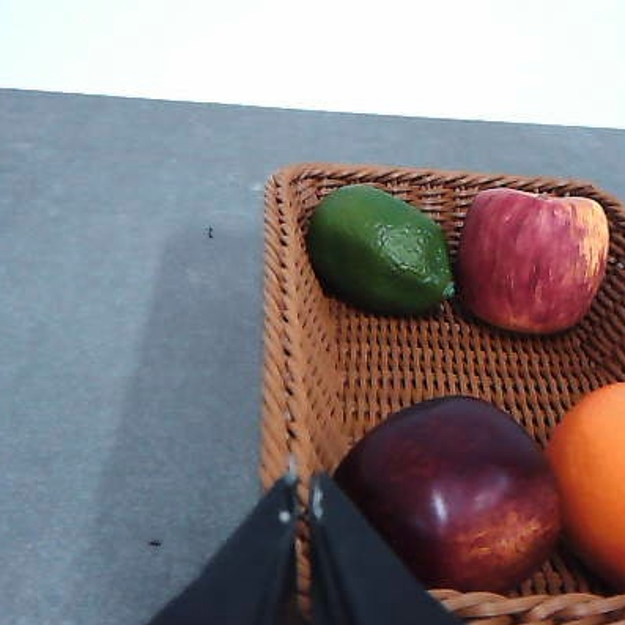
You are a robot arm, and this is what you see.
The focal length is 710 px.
Someone sharing the camera's viewpoint is told to glance toward the apple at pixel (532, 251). With 12 o'clock straight ahead, should they glance nearer 9 o'clock or 3 o'clock?

3 o'clock

If you subtract the horizontal image position of the apple from that of the green fruit at pixel (375, 247), measured from the left edge, is the result positive?

no

